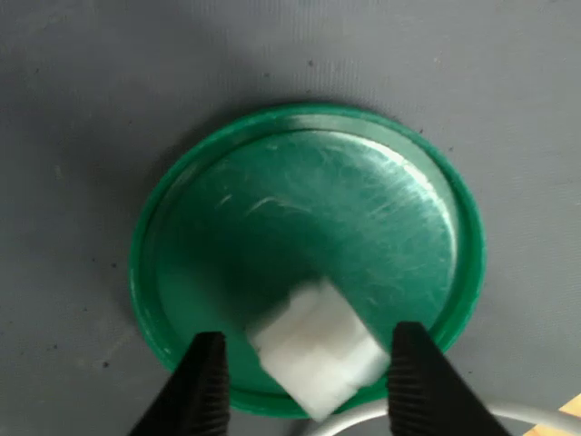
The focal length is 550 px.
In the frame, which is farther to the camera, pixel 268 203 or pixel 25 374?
pixel 25 374

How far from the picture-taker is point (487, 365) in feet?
0.523

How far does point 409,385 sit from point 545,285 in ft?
0.162

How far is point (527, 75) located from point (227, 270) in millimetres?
84

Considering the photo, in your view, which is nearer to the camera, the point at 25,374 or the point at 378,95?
the point at 378,95

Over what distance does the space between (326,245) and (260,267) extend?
1.8cm

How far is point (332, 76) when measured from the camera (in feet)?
0.406

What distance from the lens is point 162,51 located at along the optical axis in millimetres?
120

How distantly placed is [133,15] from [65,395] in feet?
0.350

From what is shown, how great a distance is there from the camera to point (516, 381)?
0.532 ft

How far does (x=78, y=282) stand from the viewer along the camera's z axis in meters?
0.143

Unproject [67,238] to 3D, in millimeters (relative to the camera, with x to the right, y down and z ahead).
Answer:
(-56, 5, 138)

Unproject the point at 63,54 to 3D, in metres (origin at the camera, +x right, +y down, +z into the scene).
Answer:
(-0.049, -0.035, 0.120)

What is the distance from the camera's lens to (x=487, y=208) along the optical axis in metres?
0.138

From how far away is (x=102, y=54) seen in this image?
120 millimetres

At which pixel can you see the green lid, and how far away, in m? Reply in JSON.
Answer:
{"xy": [300, 200], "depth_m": 0.133}

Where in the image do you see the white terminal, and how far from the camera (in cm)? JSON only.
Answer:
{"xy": [319, 350], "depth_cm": 13.9}

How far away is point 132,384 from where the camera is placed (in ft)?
0.518
